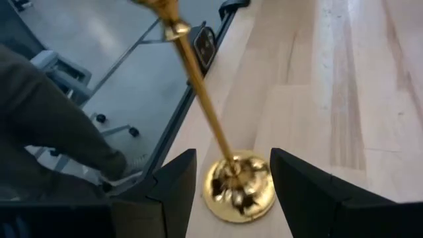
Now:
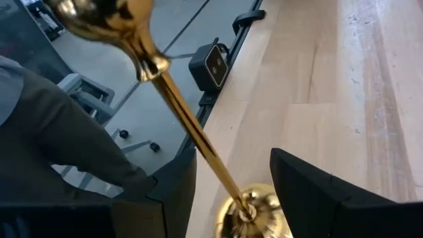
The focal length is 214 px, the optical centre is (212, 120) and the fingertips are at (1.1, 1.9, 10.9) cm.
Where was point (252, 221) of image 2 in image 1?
[236, 175]
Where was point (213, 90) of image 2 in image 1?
[202, 69]
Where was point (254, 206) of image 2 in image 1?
[240, 165]
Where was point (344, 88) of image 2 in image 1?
[316, 72]
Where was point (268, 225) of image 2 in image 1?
[248, 181]
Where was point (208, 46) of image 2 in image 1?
[197, 28]
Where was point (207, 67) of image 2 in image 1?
[196, 48]
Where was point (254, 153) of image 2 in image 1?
[238, 125]
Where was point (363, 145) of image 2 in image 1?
[328, 119]
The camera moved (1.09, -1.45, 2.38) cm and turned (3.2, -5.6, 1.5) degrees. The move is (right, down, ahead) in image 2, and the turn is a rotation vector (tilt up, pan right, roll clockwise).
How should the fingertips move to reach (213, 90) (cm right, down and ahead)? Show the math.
In image 1: (202, 69)
Lens distortion: small
Without the rotation = (202, 69) rotated by (-3.2, 5.6, -1.5) degrees = (222, 81)
Disparity in x = 222 - 213 = 9 px, too small to triangulate
Estimated depth ≈ 28.0 cm
Right of the camera = (x - centre x) * depth / focal length = (213 - 212) * 28.0 / 214 = 0.1 cm
Down from the camera = (y - centre y) * depth / focal length = (90 - 120) * 28.0 / 214 = -3.9 cm
From the fingertips = (right, down, depth) - fingertips = (0.1, -3.9, 28.0) - (1.1, 1.9, 10.9) = (-1.0, -5.8, 17.1) cm
Between the fingers? no
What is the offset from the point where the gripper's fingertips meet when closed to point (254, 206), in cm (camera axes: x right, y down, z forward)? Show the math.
In image 1: (240, 165)
Lens distortion: small
Without the rotation = (240, 165) rotated by (-3.2, 5.6, -1.5) degrees = (264, 178)
Disparity in y = 178 - 206 = -28 px
Pixels from centre = 178 - 120 = 58 px
Depth = (focal length * move down - pixels from centre * move ahead) / disparity = (214 * (-1.45) - 58 * 2.38) / (-28) = (-310.3 - 138.04) / (-28) = -448.34 / (-28) = 16.0 cm
Right of the camera = (x - centre x) * depth / focal length = (254 - 212) * 16.0 / 214 = 3.1 cm
Down from the camera = (y - centre y) * depth / focal length = (206 - 120) * 16.0 / 214 = 6.4 cm
From the fingertips = (right, down, depth) - fingertips = (3.1, 6.4, 16.0) - (1.1, 1.9, 10.9) = (2.0, 4.5, 5.1) cm
Between the fingers? no
